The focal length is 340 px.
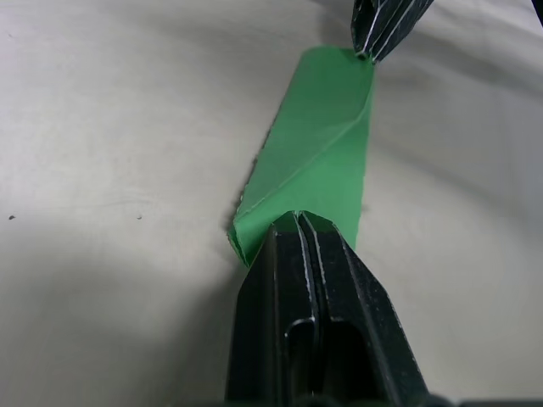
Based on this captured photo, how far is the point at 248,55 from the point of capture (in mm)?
148

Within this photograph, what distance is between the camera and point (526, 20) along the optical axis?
0.821ft

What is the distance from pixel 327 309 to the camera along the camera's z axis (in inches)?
2.36

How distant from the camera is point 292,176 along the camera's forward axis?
11.1cm

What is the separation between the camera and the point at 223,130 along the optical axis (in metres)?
0.118

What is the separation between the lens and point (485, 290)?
105 mm

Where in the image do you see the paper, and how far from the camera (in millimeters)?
[318, 143], 122 millimeters

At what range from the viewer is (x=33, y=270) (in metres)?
0.080

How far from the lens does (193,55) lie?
0.140 metres

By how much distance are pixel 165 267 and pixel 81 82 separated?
0.078m

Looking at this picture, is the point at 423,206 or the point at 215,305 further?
the point at 423,206

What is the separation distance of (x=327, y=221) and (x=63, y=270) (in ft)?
0.223

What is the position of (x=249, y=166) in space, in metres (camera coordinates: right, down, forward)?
(-0.007, -0.012, 0.111)

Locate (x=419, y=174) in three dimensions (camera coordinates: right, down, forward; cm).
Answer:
(5.8, -1.1, 13.0)

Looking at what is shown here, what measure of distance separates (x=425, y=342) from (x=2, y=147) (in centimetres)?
13.4

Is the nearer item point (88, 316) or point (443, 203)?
point (88, 316)

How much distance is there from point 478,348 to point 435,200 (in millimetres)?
52
